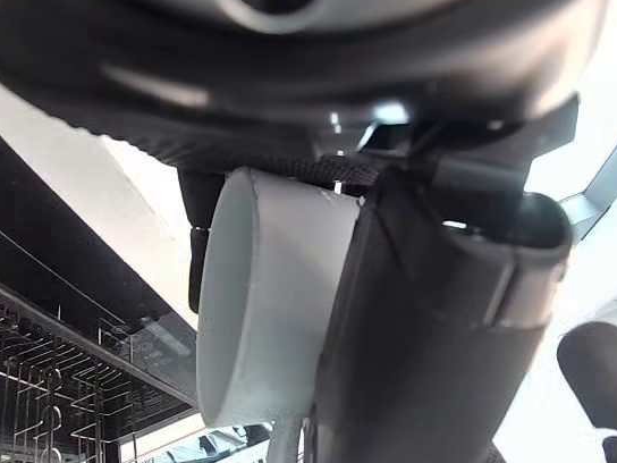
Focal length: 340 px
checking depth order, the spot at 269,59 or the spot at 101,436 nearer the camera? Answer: the spot at 269,59
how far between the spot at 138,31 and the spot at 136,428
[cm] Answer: 71.0 centimeters
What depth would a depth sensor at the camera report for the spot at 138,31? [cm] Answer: 4.7 centimeters
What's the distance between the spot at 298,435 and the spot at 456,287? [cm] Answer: 6.7 centimeters
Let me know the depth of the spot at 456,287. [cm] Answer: 5.0 centimeters
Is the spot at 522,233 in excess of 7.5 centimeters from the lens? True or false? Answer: false
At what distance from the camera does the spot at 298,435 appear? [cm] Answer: 9.1 centimeters
